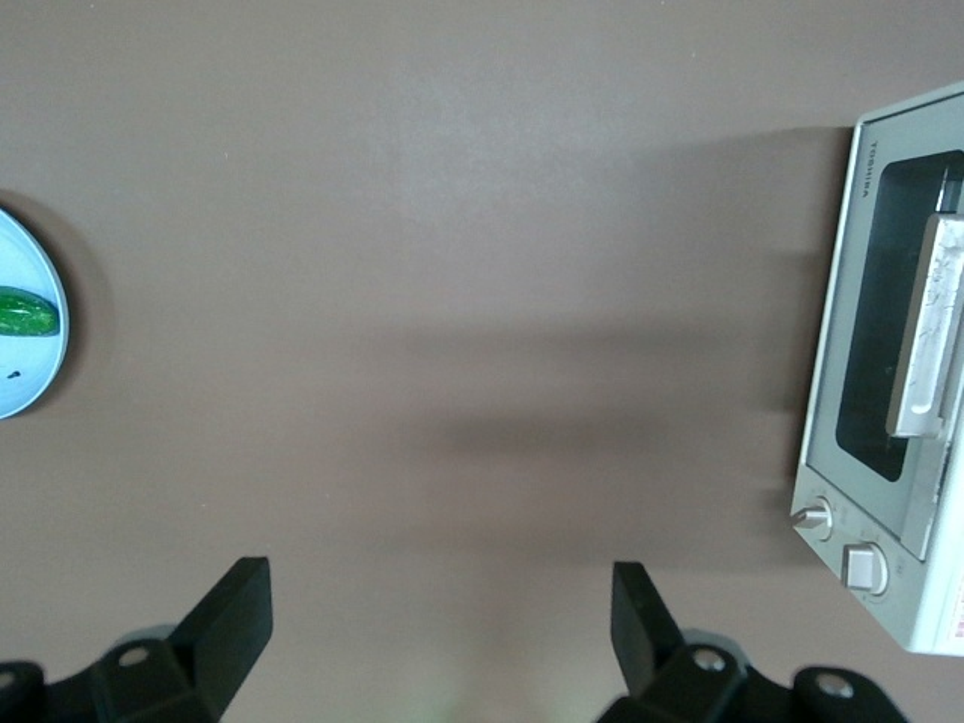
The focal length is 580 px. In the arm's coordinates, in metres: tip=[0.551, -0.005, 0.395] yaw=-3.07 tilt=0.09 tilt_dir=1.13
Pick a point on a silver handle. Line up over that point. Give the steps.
Silver handle: pixel (928, 332)
Where the gripper would land: (499, 331)
Error right in the image ~ 0.262 m
Error up in the image ~ 0.027 m
Image right, in the arm's axes = (cos(yaw), sin(yaw)) = (cos(-3.07), sin(-3.07)) = (-0.997, -0.072)
Image up, in the arm's axes = (-sin(yaw), cos(yaw)) = (0.072, -0.997)
Move = error right * image right + error up * image up = 0.262 * (-0.997, -0.072) + 0.027 * (0.072, -0.997) = (-0.259, -0.046) m
New position = tip + move = (0.551, -0.005) + (-0.259, -0.046) = (0.292, -0.051) m
Distance to move = sqrt((-0.259)**2 + (-0.046)**2) = 0.263 m
Lined up before the move (within 0.02 m)? 0.263 >= 0.02, so no
